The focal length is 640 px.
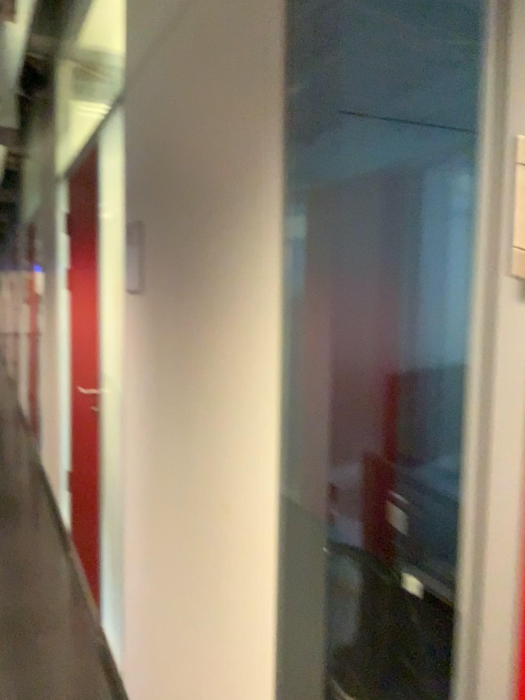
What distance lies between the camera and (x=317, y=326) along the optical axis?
1044 mm

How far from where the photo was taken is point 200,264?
1.50m

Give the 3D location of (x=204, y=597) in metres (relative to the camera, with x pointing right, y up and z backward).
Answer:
(-0.14, -0.58, -1.50)

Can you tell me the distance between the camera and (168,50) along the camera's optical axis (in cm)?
181

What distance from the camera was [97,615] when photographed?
9.84ft

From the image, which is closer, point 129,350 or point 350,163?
point 350,163

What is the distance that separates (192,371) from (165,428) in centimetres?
32

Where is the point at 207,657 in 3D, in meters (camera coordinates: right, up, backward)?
(-0.13, -0.71, -1.48)

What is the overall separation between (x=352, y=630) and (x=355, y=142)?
81 cm

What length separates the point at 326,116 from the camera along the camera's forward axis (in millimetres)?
1027

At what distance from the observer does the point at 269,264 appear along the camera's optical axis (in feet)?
3.62

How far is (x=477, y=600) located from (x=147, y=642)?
1.70 meters

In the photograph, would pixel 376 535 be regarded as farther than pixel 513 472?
Yes

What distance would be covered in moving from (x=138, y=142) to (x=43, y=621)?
2184mm

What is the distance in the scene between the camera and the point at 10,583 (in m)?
3.33

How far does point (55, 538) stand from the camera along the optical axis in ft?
12.9

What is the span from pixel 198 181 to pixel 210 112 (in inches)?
6.3

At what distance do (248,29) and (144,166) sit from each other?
0.90 meters

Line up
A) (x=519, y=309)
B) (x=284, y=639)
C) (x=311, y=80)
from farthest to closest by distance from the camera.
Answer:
(x=284, y=639) > (x=311, y=80) > (x=519, y=309)

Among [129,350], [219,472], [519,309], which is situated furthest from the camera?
[129,350]

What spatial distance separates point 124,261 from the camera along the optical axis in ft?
8.03

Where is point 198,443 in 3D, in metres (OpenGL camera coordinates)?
(-0.15, -0.22, -1.53)

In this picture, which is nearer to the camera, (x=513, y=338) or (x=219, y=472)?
(x=513, y=338)
